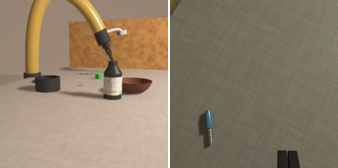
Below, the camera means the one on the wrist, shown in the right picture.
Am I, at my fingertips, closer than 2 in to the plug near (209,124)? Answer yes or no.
no
